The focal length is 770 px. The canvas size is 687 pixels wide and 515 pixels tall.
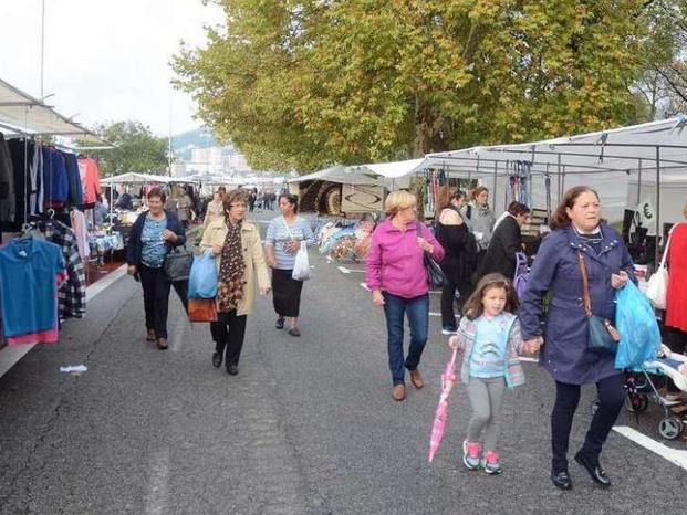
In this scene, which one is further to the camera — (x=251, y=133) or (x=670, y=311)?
(x=251, y=133)

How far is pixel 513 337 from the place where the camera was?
484 cm

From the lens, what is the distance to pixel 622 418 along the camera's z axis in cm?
610

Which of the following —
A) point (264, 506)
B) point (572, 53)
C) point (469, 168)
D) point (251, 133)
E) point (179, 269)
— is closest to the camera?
point (264, 506)

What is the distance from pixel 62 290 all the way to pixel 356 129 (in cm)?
1324

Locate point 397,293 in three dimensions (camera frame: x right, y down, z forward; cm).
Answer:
(46, 30, 652)

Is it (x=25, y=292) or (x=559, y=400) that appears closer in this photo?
(x=559, y=400)

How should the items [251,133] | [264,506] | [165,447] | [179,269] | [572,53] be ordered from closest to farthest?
[264,506] < [165,447] < [179,269] < [572,53] < [251,133]

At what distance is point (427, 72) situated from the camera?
60.2 feet

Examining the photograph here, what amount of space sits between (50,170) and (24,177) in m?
1.04

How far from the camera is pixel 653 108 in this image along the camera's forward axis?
31590 millimetres

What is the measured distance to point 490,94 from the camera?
19362mm

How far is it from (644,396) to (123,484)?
4.01 metres

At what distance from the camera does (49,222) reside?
7.76m

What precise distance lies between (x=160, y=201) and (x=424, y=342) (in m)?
3.52

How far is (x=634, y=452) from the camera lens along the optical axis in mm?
5220

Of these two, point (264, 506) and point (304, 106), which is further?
point (304, 106)

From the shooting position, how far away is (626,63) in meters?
19.8

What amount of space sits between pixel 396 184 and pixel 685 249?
18.2 m

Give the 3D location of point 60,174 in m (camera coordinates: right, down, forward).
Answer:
(-3.01, -0.89, 8.34)

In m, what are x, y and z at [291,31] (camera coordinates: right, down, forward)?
(-1.60, -7.01, 23.99)

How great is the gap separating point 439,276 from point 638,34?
1633 centimetres

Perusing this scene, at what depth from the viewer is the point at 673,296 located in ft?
20.7
